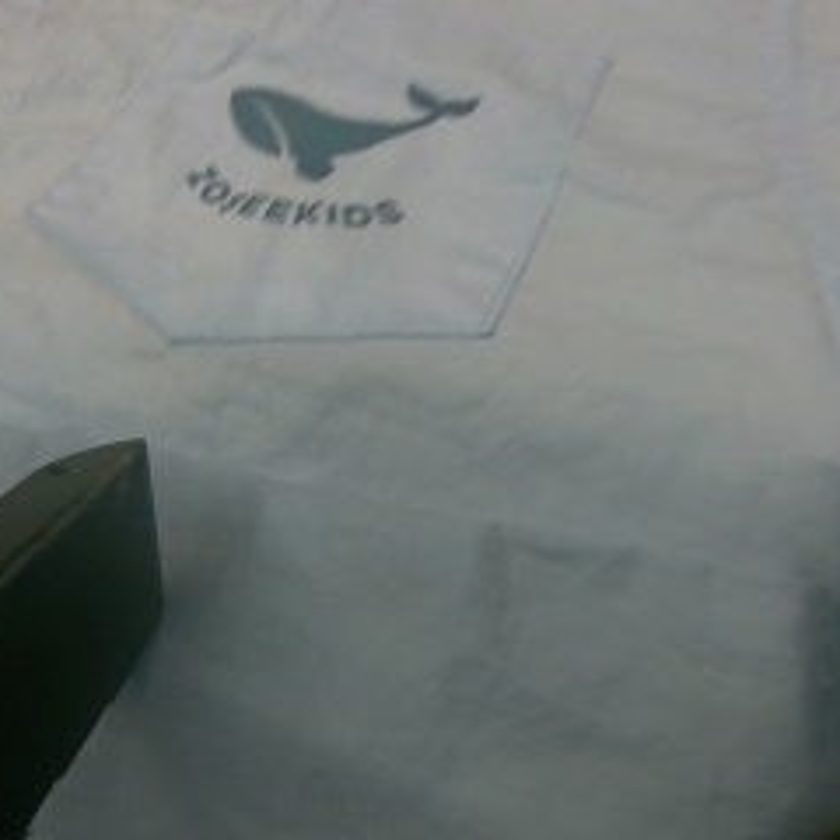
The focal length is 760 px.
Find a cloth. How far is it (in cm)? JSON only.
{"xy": [306, 201], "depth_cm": 13.4}
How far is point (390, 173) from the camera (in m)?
0.137
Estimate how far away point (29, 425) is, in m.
0.112
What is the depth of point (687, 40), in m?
0.155
